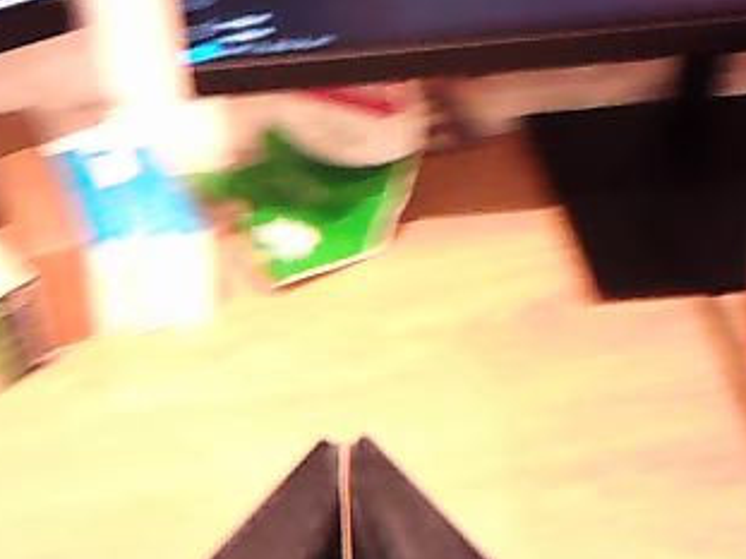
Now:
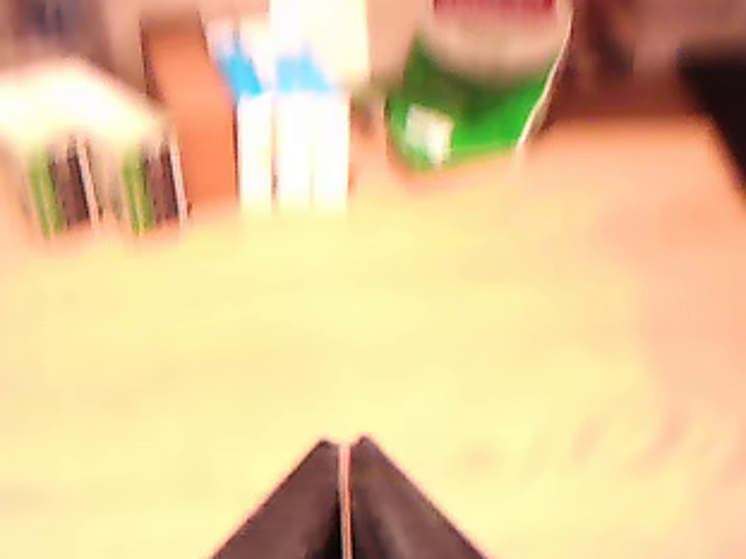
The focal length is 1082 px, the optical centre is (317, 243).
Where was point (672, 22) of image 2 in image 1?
[513, 104]
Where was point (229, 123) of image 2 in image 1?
[90, 268]
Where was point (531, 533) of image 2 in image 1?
out of view
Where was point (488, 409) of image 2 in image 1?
out of view
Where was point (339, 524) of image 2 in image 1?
on the gripper
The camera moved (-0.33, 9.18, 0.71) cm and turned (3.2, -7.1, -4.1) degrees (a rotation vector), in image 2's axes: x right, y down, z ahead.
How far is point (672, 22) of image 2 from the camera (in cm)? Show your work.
In image 1: (513, 104)
Lens distortion: small
Without the rotation = (513, 104) rotated by (-3.2, 7.1, 4.1) degrees = (662, 181)
Parallax in y = 181 - 22 = 159 px
Pixels from centre = 181 - 243 = -62 px
Depth = (focal length * move down - pixels from centre * move ahead) / parallax = (1082 * 9.18 - (-62) * 0.71) / 159 = (9932.76 - (-44.02)) / 159 = 9976.78 / 159 = 62.7 cm
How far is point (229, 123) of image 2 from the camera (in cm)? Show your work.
In image 1: (90, 268)
Lens distortion: small
Without the rotation = (90, 268) rotated by (-3.2, 7.1, 4.1) degrees = (223, 316)
Parallax in y = 316 - 123 = 193 px
Pixels from centre = 316 - 243 = 73 px
Depth = (focal length * move down - pixels from centre * move ahead) / parallax = (1082 * 9.18 - 73 * 0.71) / 193 = (9932.76 - 51.83) / 193 = 9880.93 / 193 = 51.2 cm
